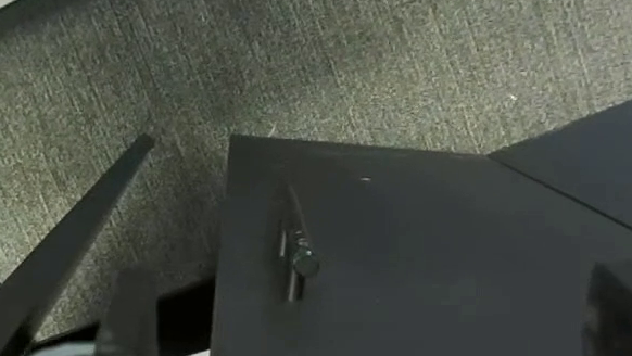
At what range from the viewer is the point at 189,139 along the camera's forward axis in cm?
103.9

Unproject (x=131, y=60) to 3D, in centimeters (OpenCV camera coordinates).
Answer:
(-23.9, -15.2, 101.9)

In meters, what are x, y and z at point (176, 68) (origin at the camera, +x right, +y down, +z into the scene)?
(-0.181, -0.141, 1.022)

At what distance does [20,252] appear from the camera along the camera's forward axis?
1.059m

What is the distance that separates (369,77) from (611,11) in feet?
0.960

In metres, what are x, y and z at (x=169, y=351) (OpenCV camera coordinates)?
(-0.176, 0.209, 0.939)

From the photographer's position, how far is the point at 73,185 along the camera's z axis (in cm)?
104.6

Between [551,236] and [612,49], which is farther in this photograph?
[612,49]

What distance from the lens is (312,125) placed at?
40.71 inches

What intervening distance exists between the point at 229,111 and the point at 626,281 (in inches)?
35.50

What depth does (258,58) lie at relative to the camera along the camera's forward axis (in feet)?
3.344

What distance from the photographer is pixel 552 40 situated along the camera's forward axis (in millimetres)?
1007

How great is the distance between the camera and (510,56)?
1010 millimetres

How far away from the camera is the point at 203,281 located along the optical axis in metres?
1.072

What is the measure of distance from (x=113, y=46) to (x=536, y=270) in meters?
0.701

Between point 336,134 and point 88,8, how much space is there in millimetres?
356

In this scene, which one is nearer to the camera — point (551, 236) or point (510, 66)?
point (551, 236)

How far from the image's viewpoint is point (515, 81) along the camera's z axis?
101.5 centimetres

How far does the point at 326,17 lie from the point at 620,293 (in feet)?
2.900

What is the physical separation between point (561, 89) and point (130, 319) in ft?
3.130
